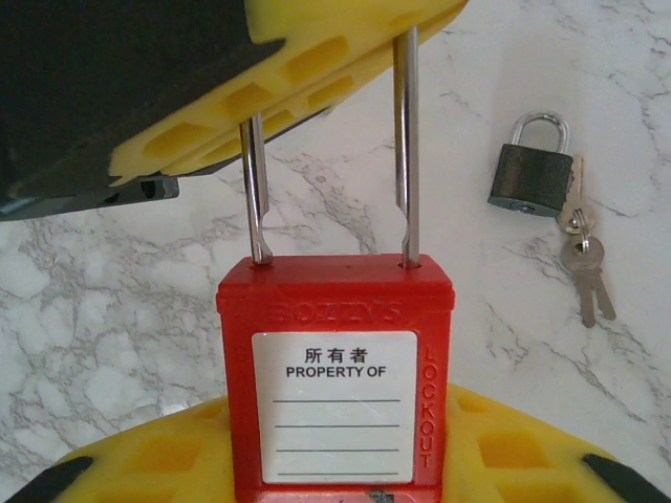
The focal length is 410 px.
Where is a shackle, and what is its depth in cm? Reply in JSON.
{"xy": [406, 91], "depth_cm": 6.7}
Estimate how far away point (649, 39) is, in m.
0.205
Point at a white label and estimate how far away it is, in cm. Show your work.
Location: (333, 390)
Opposite edges: (258, 408), (415, 407)
Apparent size = sqrt((415 - 258)**2 + (408 - 407)**2) = 157 px
True size ~ 2.6 cm
Depth = focal length * true size / apparent size = 410 * 2.6 / 157 = 6.8 cm
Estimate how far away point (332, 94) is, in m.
0.080
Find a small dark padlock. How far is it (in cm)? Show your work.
Location: (532, 178)
Opposite edges: (500, 153), (570, 171)
Apparent size = sqrt((570 - 500)**2 + (171 - 153)**2) = 72 px
True size ~ 3.2 cm
Depth = focal length * true size / apparent size = 410 * 3.2 / 72 = 18.2 cm
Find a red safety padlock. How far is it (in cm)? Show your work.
Location: (337, 341)
Opposite edges: (220, 285), (437, 264)
Apparent size = sqrt((437 - 220)**2 + (285 - 264)**2) = 218 px
True size ~ 3.8 cm
Depth = focal length * true size / apparent size = 410 * 3.8 / 218 = 7.1 cm
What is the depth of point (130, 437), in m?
0.070
